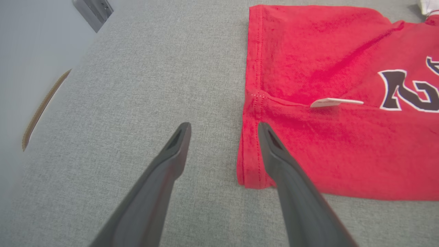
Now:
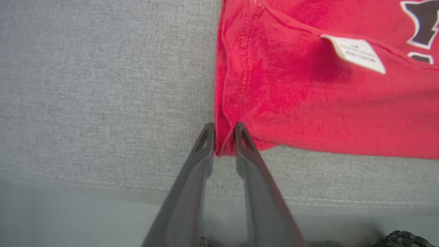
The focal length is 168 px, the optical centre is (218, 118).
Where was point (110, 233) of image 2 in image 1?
out of view
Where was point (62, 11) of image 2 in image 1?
[120, 162]
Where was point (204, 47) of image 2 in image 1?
[229, 210]
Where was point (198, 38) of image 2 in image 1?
[224, 201]
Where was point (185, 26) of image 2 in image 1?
[214, 189]
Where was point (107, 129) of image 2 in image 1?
out of view
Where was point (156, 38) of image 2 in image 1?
[191, 198]
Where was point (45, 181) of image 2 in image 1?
out of view
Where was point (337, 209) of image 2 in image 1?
out of view
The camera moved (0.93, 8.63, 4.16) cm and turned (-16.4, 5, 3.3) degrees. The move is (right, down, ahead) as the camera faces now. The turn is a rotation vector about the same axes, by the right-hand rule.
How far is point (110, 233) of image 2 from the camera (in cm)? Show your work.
Match in image 1: out of view, so can't triangulate
Depth ≈ 13.5 cm
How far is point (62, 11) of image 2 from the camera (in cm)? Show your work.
Match in image 1: (120, 162)
Lens distortion: too large to triangulate
Depth ≈ 12.3 cm
